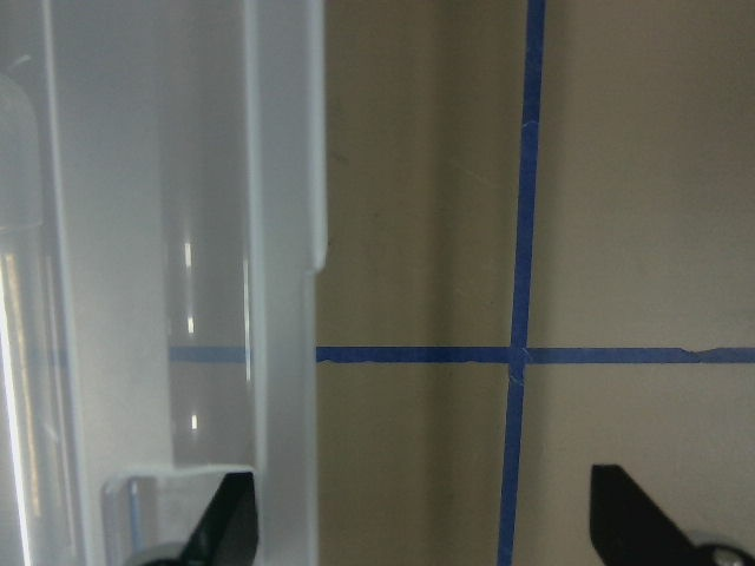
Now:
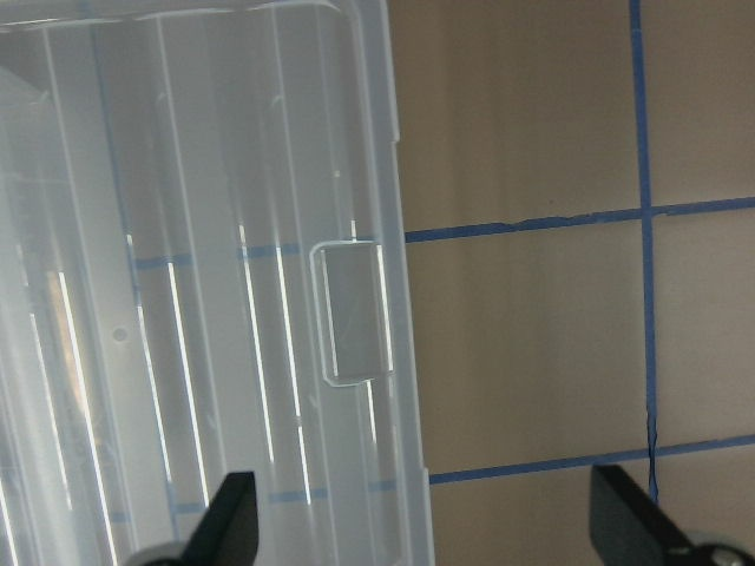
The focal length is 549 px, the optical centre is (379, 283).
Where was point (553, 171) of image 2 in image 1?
out of view
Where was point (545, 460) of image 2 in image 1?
out of view
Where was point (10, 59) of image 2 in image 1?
out of view
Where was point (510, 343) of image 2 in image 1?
hidden
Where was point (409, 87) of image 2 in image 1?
[580, 136]
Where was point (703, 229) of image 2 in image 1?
out of view
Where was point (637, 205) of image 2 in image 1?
out of view
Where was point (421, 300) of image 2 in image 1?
[548, 447]
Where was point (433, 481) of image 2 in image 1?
out of view
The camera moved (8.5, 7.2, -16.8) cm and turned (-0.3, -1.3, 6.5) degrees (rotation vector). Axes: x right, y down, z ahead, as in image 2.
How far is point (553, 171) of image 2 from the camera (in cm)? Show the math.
Same point in image 1: out of view, so can't triangulate
Depth ≈ 49.8 cm
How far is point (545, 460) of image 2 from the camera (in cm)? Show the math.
Same point in image 1: out of view, so can't triangulate
Depth ≈ 54.1 cm
